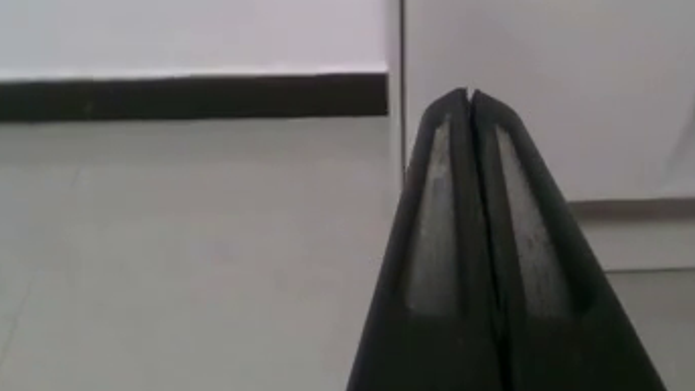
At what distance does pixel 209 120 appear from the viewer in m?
0.69

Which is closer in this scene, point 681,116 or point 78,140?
point 681,116

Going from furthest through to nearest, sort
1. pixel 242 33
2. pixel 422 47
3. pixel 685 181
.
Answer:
pixel 242 33 > pixel 685 181 > pixel 422 47

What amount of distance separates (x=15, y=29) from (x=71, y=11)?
5.8cm

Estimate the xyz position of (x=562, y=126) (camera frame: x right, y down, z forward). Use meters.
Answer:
(0.142, -0.046, 0.426)

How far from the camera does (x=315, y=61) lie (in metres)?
0.64

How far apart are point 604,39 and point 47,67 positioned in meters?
0.52

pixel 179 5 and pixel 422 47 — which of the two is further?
pixel 179 5

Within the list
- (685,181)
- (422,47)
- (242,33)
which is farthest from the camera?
(242,33)

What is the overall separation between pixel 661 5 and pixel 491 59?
10.1 cm

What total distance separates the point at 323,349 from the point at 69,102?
0.35 meters

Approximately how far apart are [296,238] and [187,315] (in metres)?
0.11

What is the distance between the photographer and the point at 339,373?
1.738 ft

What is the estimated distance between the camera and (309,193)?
2.059ft

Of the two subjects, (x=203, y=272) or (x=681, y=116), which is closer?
(x=681, y=116)

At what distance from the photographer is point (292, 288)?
22.62 inches

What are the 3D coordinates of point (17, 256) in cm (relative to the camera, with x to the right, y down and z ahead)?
(-28.6, 5.1, 60.9)

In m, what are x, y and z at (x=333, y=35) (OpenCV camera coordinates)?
(-0.014, -0.150, 0.614)

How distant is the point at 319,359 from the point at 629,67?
1.051 ft

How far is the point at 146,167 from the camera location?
65.8 centimetres

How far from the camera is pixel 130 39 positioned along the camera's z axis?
0.62m

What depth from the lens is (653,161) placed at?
0.45 meters

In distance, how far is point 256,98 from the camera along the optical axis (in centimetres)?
66.1
